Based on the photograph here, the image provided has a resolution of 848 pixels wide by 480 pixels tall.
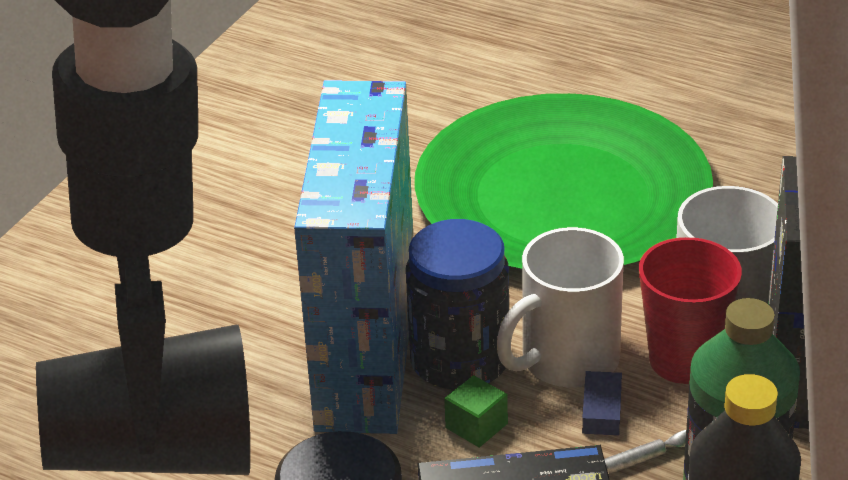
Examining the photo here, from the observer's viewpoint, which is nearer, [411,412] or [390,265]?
[390,265]

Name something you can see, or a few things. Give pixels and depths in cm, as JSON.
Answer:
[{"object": "cup", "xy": [679, 317], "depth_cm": 136.8}, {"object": "cube", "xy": [476, 411], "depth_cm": 135.7}]

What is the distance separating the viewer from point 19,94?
3.212 m

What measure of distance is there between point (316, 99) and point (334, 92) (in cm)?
32.3

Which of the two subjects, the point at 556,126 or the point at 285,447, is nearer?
the point at 285,447

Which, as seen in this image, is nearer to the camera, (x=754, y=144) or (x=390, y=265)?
(x=390, y=265)

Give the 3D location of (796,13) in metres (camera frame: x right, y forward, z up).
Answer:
(0.167, 0.879, 0.101)

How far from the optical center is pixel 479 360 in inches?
55.03

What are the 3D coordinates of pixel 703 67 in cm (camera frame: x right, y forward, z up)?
(24.7, 173.4, 15.2)

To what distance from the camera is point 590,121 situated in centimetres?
165.5

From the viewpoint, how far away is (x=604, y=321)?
1388mm

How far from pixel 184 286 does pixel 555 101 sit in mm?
365

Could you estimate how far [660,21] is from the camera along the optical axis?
1.795 metres

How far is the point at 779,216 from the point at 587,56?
0.442 m

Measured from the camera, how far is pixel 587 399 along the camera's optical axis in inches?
54.56

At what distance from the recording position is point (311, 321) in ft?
4.348

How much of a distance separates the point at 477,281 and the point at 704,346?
0.172 metres

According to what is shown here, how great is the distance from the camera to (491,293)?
1366mm
